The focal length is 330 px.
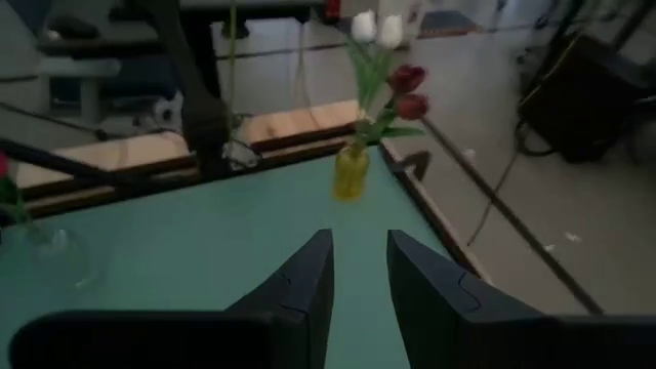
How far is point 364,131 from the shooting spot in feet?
1.843

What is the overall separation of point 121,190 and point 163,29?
0.993 feet

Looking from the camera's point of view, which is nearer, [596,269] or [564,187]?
[596,269]

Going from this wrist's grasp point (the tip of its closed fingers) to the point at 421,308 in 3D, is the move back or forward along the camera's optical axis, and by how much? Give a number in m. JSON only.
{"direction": "back", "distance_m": 0.035}

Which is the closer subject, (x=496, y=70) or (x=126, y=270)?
(x=126, y=270)

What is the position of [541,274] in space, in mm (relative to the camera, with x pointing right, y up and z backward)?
(1023, -428, -1592)

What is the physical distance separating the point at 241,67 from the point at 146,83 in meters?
1.314

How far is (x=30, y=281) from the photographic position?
507 millimetres

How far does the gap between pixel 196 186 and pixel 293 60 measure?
2.267 m

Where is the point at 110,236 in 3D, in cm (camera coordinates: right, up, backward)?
(-38.1, -8.7, -56.7)

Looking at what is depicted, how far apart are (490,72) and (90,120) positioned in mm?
2909

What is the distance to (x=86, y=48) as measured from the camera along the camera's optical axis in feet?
2.868

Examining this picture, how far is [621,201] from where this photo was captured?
1978 millimetres

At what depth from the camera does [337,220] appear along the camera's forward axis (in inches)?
25.16

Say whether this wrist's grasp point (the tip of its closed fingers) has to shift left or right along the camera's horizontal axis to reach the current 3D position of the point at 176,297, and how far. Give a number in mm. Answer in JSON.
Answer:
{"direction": "left", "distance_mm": 250}

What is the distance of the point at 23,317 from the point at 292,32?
298.8 centimetres

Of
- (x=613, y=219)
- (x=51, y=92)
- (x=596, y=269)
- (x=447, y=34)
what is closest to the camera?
(x=51, y=92)

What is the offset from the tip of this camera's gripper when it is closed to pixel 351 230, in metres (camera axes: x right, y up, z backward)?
(0.028, -0.065, -0.519)

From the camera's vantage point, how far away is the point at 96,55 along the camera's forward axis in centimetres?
90.0

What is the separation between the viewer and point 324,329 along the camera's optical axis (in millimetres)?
79

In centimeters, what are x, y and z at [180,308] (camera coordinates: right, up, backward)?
(-22.9, -18.7, -50.3)

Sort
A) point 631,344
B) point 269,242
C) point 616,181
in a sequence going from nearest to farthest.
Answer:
point 631,344 → point 269,242 → point 616,181

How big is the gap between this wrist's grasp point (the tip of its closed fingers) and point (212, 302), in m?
0.478

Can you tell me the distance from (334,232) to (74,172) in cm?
45.1

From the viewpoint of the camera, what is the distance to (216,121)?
0.573m

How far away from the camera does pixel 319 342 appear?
2.83 inches
